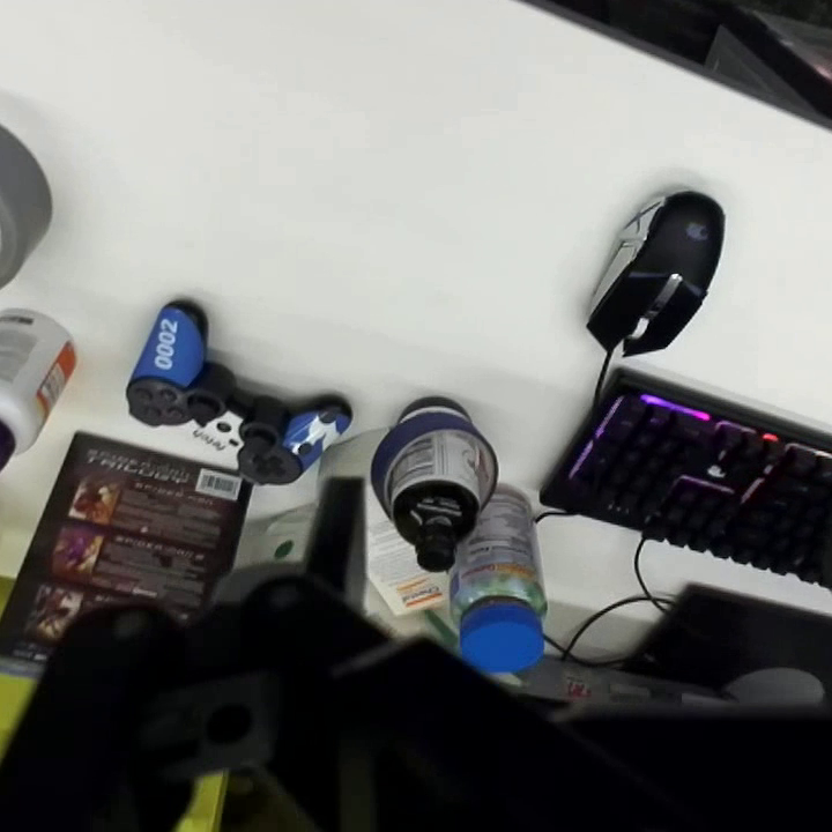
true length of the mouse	0.112 meters
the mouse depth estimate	0.513 meters
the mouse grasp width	0.064 meters
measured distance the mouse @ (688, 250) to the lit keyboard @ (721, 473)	0.211 meters
